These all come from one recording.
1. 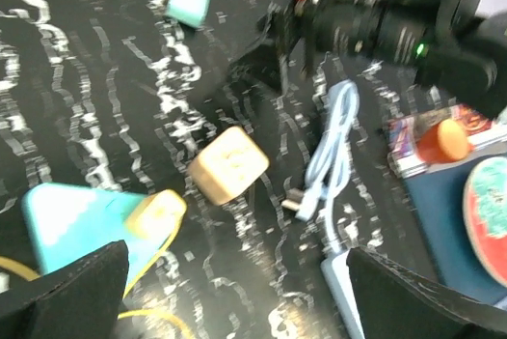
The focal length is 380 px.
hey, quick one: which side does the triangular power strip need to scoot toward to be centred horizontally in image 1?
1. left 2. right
2.
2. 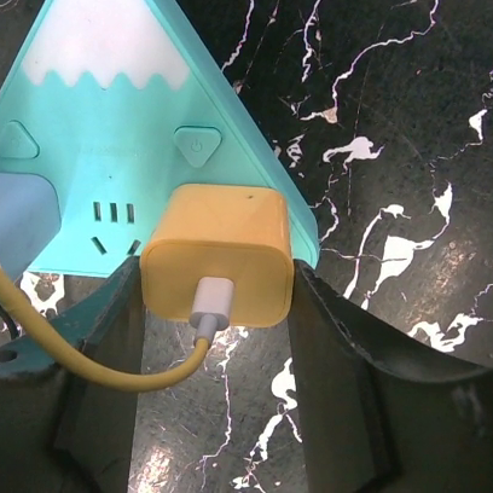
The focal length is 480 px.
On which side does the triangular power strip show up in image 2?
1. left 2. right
1.
